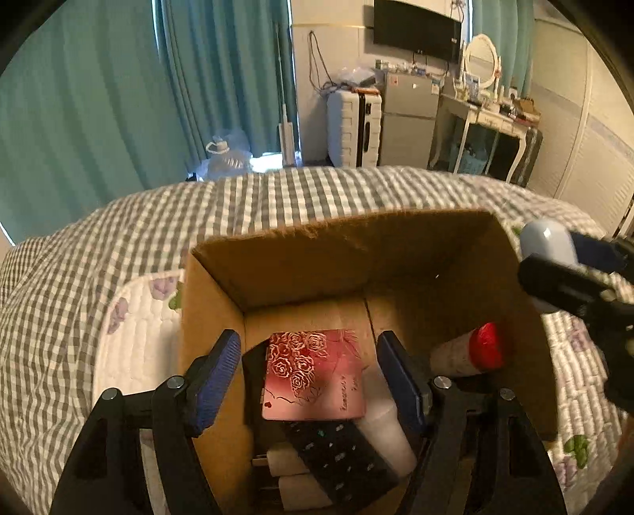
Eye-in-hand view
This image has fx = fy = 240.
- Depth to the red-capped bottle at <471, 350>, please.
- The camera is separated from the red-capped bottle at <471, 350> by 0.14 metres.
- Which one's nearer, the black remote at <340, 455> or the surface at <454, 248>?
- Between the black remote at <340, 455> and the surface at <454, 248>, the one more in the foreground is the black remote at <340, 455>.
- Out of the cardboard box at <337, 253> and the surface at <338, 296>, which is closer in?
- Of the surface at <338, 296> and the cardboard box at <337, 253>, the one nearer the lens is the cardboard box at <337, 253>.
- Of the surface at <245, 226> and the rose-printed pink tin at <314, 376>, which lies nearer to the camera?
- Out of the surface at <245, 226> and the rose-printed pink tin at <314, 376>, closest to the camera is the rose-printed pink tin at <314, 376>.
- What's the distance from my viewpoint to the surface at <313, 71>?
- The photo places the surface at <313, 71> at a depth of 1.31 metres.
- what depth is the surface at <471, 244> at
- The scene depth at the surface at <471, 244> is 0.17 metres.
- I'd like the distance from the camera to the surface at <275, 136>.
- The distance from the camera to the surface at <275, 136> comes out to 1.76 metres.
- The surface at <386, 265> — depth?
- The estimated depth of the surface at <386, 265> from the camera is 0.19 metres.
